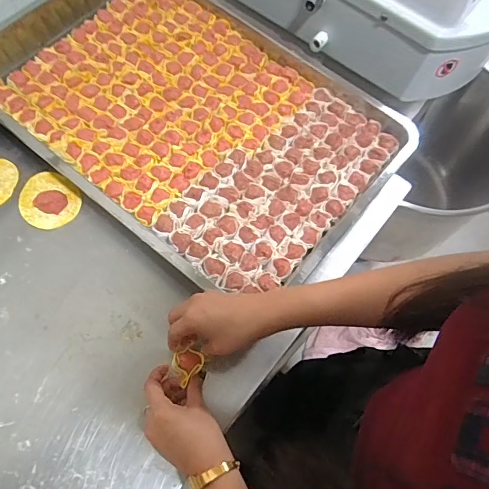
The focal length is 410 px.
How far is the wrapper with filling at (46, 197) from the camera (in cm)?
57.1
